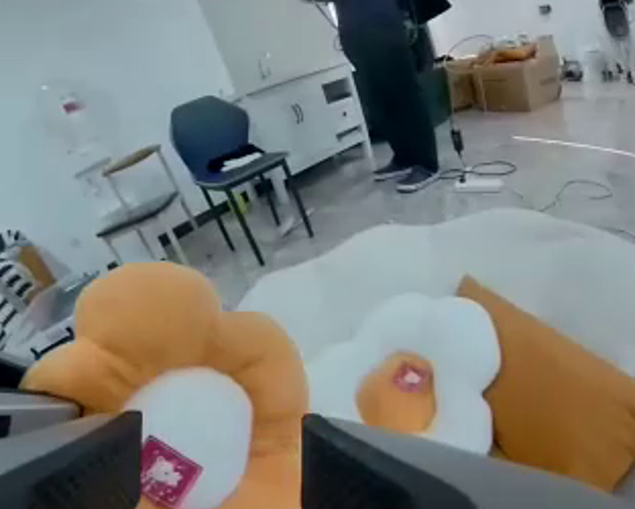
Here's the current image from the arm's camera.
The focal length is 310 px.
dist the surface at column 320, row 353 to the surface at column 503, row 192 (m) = 1.30
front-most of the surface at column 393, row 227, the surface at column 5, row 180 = surface at column 393, row 227
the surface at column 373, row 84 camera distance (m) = 1.55
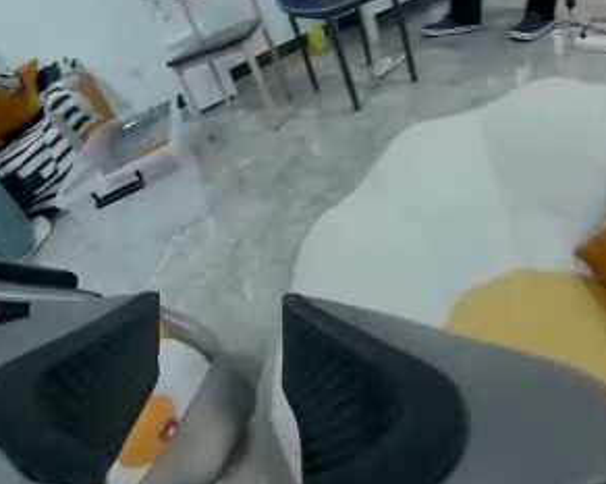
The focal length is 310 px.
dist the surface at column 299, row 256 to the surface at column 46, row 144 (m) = 1.18
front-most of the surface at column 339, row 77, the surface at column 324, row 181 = surface at column 324, row 181
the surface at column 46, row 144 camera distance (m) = 0.96
